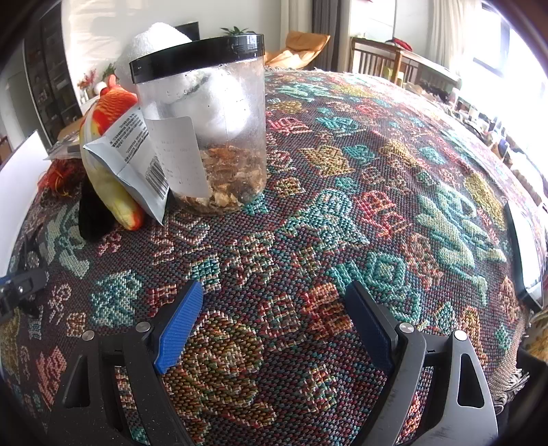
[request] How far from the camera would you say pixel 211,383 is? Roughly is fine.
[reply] 3 in
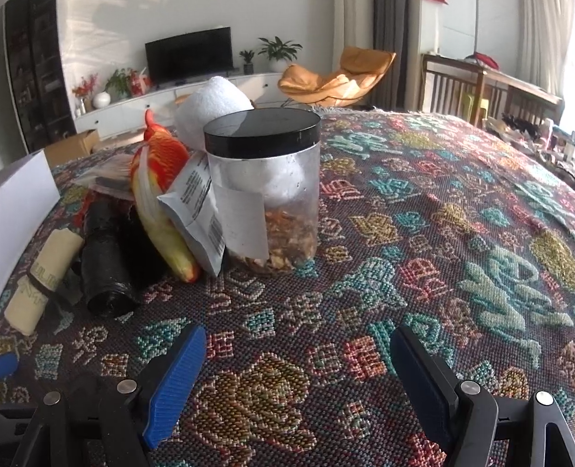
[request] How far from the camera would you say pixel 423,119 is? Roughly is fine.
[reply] 26 in
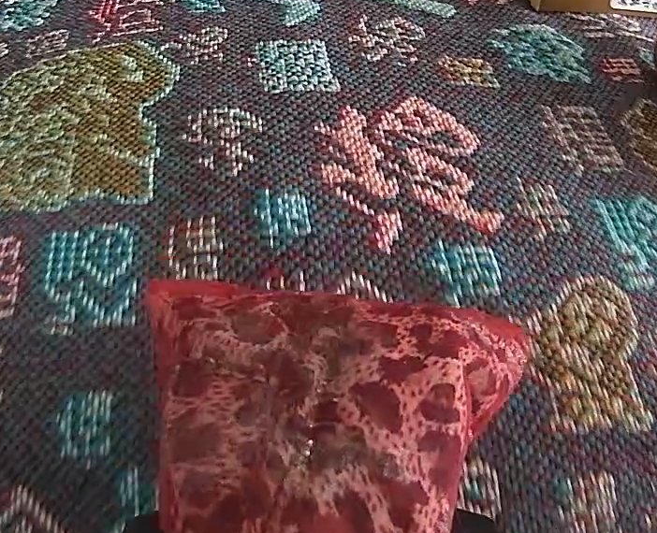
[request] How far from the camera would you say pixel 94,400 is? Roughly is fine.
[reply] 6 in
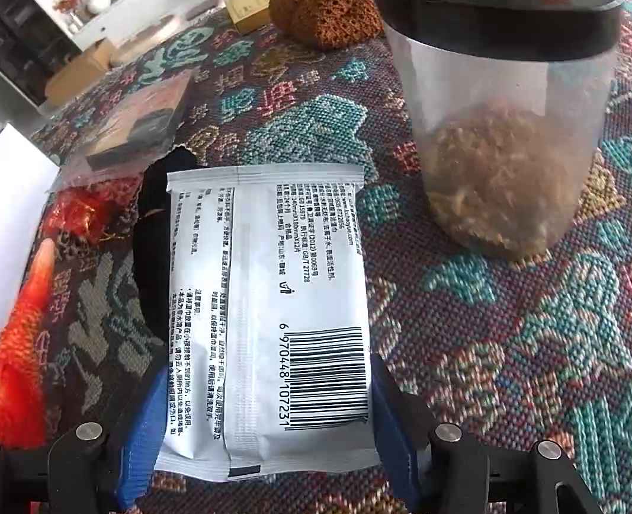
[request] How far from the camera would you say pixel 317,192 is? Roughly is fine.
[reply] 6 in
